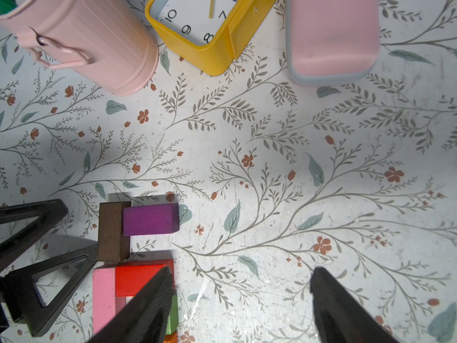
- For alignment with the brown block at (114, 231), is a left correction of the hand required? Answer in JSON.
- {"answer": true}
- Please estimate how far the brown block at (114, 231) lies ahead of the gripper tips along its pointing axis. Measure in centimeters. Answer in JSON.
- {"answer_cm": 9.7}
